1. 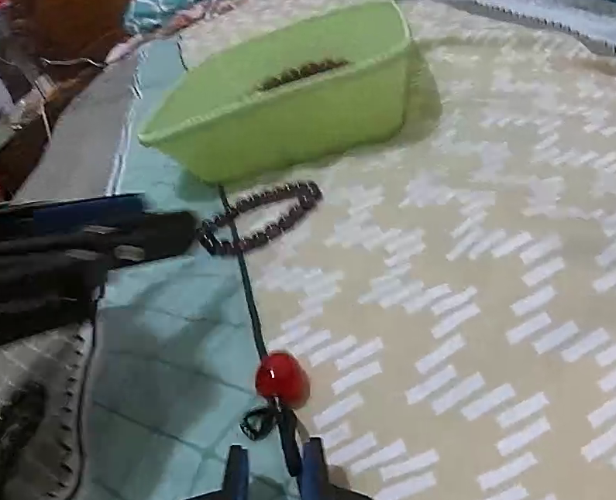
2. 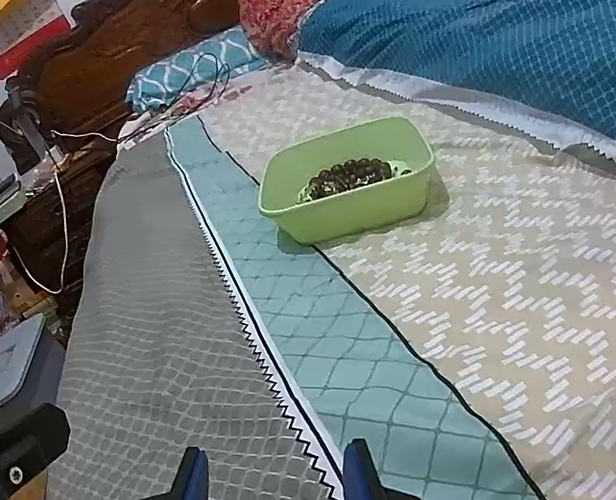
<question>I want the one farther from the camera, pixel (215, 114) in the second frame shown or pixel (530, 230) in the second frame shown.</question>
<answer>Pixel (215, 114) in the second frame shown.</answer>
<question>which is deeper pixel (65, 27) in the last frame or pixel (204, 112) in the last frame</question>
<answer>Pixel (65, 27) in the last frame.</answer>
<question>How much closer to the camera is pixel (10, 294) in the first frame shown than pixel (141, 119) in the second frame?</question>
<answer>1.253 m.</answer>
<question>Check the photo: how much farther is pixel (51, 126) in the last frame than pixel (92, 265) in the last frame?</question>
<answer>0.957 m.</answer>
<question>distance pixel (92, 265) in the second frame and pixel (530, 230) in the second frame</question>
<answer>0.550 m.</answer>
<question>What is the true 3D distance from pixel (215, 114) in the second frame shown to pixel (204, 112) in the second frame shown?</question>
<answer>0.092 m.</answer>
